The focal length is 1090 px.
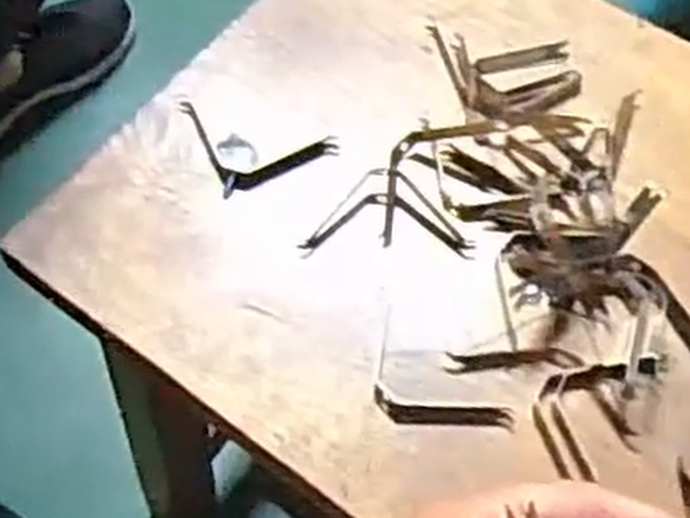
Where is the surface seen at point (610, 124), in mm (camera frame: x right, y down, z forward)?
(124, -64, 519)

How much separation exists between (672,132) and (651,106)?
0.017 m

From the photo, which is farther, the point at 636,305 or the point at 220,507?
the point at 220,507

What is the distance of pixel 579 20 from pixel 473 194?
0.125 m

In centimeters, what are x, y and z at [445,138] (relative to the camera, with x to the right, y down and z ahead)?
(4.7, -5.7, 51.0)

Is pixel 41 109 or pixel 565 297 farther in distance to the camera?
pixel 41 109

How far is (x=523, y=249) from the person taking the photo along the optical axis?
1.585 feet

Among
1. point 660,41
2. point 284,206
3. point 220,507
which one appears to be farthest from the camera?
point 220,507

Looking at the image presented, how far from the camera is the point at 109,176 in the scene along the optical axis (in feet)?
1.605

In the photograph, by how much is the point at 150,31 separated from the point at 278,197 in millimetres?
727

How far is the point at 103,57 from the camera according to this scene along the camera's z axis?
1014 mm

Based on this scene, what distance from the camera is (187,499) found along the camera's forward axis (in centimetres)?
79.4

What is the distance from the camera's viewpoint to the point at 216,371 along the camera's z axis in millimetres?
451

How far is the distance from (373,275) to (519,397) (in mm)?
78

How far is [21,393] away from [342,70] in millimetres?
512

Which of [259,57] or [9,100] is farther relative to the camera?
[9,100]

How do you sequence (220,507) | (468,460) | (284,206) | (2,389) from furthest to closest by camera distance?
1. (2,389)
2. (220,507)
3. (284,206)
4. (468,460)

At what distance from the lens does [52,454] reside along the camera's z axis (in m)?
0.920

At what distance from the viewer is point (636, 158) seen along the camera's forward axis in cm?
51.0

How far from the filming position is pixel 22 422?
908mm

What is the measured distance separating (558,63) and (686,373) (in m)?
0.163

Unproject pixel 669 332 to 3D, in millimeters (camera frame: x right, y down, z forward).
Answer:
(133, 29, 468)

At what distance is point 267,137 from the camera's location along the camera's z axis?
50.3 cm
